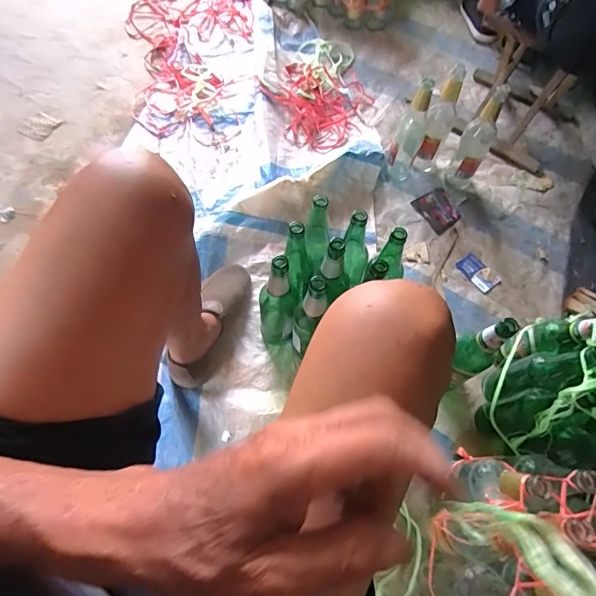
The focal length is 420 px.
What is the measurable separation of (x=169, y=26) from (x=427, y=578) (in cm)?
173.9

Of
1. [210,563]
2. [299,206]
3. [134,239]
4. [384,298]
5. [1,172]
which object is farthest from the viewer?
[1,172]

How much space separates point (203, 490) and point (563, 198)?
125.8 cm

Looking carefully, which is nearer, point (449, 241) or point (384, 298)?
point (384, 298)

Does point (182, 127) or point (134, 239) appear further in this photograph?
point (182, 127)

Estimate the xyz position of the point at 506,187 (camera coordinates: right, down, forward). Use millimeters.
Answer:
(562, -297, 1133)

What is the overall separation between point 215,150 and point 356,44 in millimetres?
685

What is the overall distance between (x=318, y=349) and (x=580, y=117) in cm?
144.5

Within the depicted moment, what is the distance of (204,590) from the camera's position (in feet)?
0.57

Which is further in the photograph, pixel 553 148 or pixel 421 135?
pixel 553 148

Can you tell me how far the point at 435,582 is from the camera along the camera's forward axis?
640mm

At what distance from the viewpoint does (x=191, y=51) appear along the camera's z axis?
1.35 meters

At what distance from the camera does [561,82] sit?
1.11 meters

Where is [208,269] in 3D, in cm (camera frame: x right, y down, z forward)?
(-19.8, -6.4, 92.9)

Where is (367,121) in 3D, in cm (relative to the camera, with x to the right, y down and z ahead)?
(20.1, -50.9, 121.7)

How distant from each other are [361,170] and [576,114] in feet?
2.68

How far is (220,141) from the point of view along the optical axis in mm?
1173

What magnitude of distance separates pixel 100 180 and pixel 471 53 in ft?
5.00

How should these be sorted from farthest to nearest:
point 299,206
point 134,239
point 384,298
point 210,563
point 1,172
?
point 1,172
point 299,206
point 134,239
point 384,298
point 210,563

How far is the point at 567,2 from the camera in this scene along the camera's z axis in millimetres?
838

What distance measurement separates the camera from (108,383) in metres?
0.44

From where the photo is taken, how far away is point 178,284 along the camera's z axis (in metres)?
0.43

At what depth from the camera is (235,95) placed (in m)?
1.22
